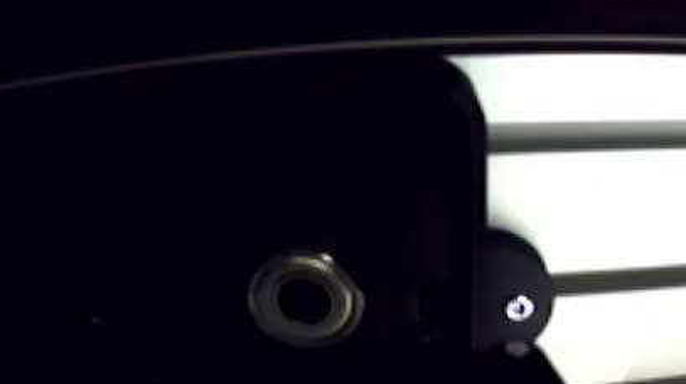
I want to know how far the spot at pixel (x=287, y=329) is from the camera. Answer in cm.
18.9 cm.
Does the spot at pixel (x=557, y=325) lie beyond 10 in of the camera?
No.
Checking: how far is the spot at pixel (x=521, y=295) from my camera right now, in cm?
18.5 cm.
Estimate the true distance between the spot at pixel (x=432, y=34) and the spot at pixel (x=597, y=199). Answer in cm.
6.9 cm.
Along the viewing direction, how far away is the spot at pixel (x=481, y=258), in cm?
17.0 cm.
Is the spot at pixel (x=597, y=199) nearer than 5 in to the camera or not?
No.
